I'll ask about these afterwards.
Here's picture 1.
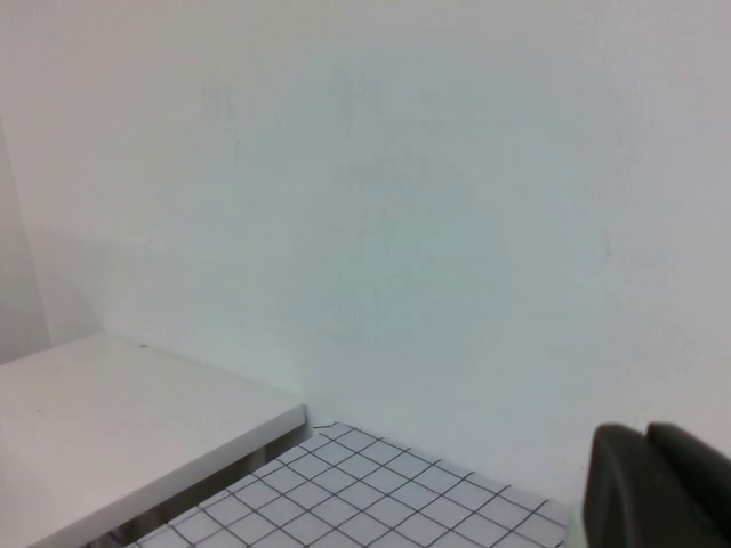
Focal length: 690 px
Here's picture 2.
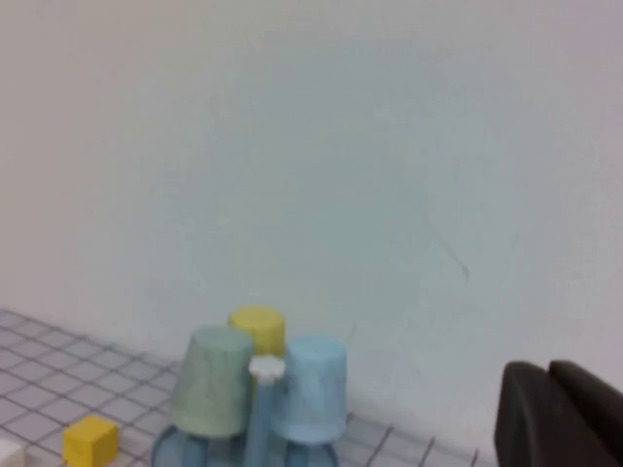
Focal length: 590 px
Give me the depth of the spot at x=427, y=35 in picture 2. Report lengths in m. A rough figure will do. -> Approximately 0.53 m.
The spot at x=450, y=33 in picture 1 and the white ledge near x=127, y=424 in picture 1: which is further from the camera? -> It would be the white ledge near x=127, y=424 in picture 1.
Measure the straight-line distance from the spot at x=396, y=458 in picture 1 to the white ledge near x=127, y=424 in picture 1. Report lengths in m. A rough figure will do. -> It comes to 0.35 m.
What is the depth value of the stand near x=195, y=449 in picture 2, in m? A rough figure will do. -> That's 0.51 m.
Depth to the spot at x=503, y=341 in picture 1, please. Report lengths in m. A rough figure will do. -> It's roughly 0.66 m from the lens.
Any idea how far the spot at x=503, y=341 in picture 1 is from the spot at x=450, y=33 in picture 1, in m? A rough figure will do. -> Around 0.29 m, point to point.
